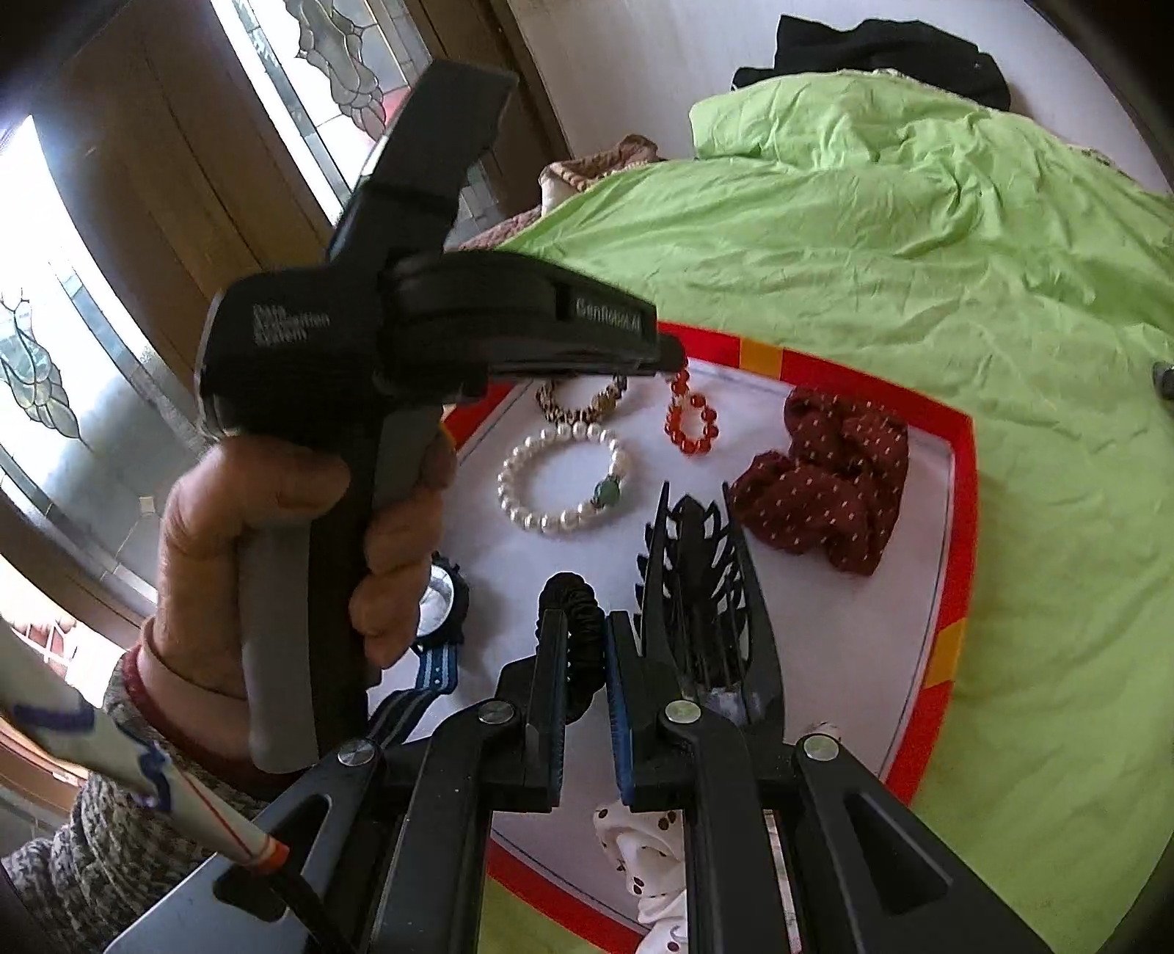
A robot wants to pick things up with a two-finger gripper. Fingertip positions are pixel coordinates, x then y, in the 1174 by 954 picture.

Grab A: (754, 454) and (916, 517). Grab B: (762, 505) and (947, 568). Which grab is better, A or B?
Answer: A

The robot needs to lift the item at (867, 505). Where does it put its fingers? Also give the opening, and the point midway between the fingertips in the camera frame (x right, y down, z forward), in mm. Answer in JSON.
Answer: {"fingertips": [[739, 458], [918, 511]], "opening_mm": 90, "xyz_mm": [112, -10, 180]}

